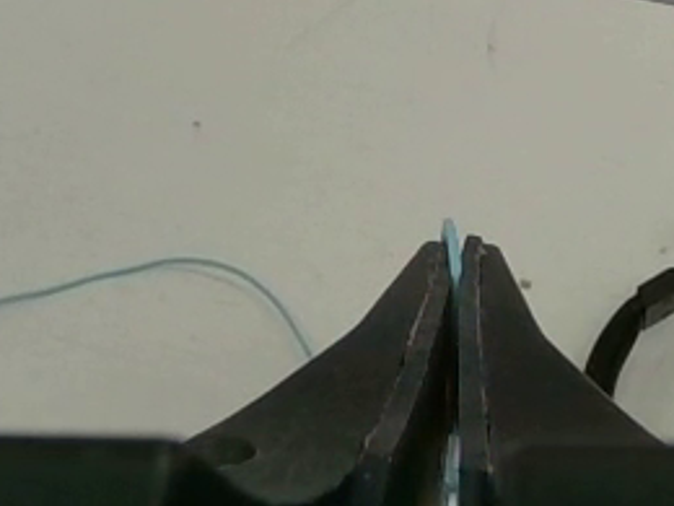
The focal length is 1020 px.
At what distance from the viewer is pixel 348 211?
0.539m

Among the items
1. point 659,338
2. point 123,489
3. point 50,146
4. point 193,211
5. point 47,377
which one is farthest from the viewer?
point 50,146

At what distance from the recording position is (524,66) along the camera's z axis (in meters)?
0.580

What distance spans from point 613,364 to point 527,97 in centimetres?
18.9

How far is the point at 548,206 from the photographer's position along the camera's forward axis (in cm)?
52.4

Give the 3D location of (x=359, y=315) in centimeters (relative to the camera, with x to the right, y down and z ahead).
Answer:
(1.2, 3.0, 50.4)

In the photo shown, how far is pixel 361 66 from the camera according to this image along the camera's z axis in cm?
59.4

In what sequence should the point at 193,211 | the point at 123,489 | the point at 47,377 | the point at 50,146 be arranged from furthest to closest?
the point at 50,146, the point at 193,211, the point at 47,377, the point at 123,489

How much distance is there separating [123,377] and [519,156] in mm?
229

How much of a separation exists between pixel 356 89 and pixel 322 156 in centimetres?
5.1

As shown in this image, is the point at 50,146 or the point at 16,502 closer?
the point at 16,502

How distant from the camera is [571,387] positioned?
9.2 centimetres

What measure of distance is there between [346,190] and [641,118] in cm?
17.0

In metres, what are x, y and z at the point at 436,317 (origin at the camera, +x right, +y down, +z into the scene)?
(0.011, 0.007, 0.115)

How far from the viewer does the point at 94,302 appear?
1.732 ft

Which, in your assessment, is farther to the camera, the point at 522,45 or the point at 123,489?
the point at 522,45

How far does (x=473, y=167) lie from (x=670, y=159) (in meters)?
0.108

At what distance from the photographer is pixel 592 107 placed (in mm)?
557

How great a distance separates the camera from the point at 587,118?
55.4 centimetres

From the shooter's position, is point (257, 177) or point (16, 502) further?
point (257, 177)

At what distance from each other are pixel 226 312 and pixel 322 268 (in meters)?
0.051

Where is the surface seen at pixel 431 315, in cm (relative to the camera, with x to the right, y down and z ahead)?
(1.1, 0.7, 11.5)

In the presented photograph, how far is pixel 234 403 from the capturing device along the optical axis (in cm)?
48.8
